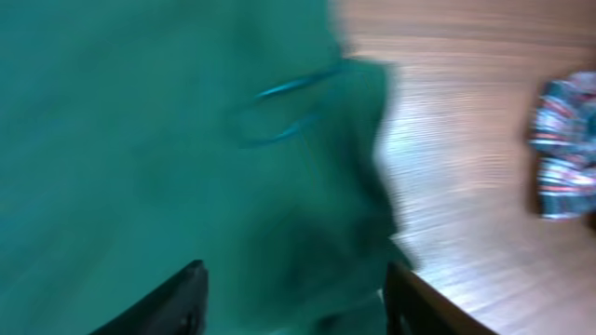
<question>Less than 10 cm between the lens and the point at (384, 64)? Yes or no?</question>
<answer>No</answer>
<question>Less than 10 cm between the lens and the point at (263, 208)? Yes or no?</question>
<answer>No</answer>
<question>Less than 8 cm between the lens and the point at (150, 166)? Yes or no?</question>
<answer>No</answer>
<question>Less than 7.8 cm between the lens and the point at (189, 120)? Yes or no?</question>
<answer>No</answer>
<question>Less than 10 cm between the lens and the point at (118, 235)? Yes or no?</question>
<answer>No</answer>
